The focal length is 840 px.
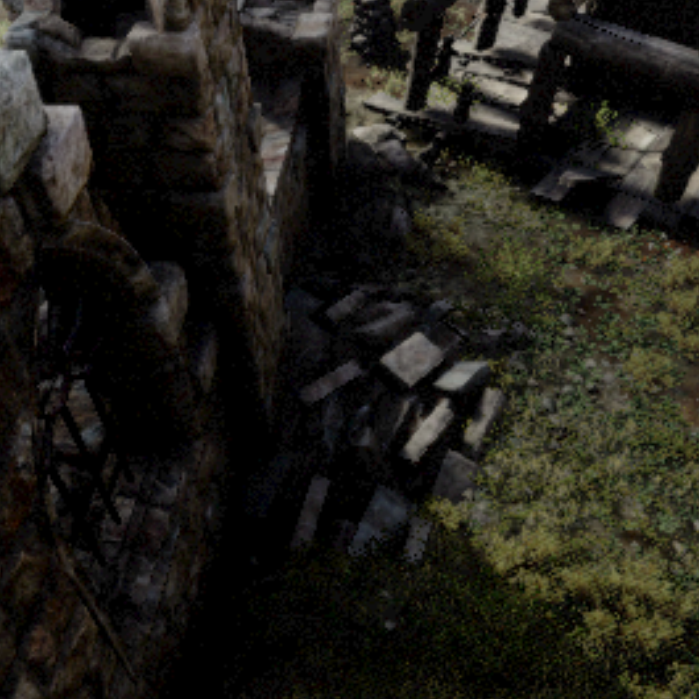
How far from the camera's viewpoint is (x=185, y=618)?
285 inches

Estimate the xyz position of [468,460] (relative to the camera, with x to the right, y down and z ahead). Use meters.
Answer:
(1.22, 1.14, 9.13)

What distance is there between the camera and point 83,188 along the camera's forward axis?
4507mm

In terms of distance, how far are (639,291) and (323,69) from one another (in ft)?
16.6

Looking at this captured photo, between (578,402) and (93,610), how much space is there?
6.32m

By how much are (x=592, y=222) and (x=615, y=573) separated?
619 centimetres

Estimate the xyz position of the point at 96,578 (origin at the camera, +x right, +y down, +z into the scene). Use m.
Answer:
(-1.89, 1.68, 6.26)

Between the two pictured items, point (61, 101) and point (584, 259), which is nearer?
point (61, 101)

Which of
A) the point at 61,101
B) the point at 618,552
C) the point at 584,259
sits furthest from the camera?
the point at 584,259

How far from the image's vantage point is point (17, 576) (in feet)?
14.0

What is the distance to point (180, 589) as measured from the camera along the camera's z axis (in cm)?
705

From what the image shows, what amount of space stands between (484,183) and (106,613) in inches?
394

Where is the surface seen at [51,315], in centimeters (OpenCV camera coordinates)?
(-190, -23, 523)

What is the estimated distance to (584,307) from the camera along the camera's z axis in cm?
1124

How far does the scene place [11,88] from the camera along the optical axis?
371cm

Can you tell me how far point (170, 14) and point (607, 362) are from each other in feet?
23.1

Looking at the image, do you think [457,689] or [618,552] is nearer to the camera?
[457,689]

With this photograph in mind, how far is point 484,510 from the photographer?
884 centimetres

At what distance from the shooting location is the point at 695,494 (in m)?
8.79

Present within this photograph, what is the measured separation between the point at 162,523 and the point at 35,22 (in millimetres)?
3859

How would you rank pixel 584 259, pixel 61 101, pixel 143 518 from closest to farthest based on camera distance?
1. pixel 61 101
2. pixel 143 518
3. pixel 584 259

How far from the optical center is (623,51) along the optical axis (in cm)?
1173
